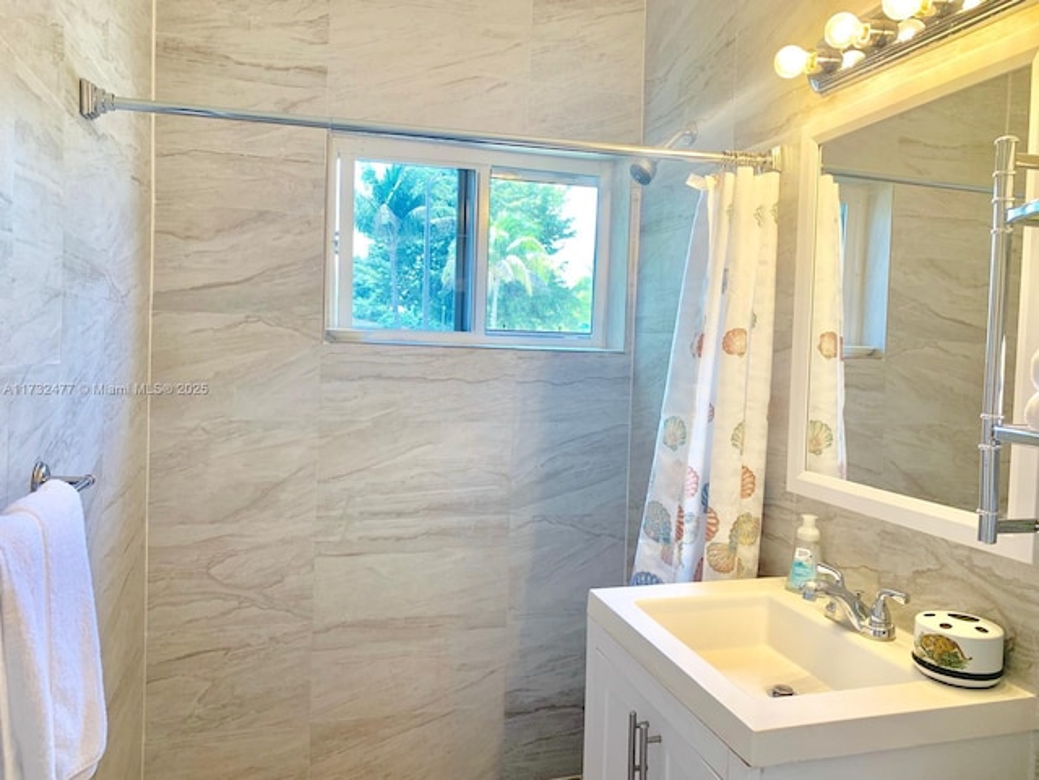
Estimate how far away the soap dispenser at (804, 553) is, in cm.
145.4
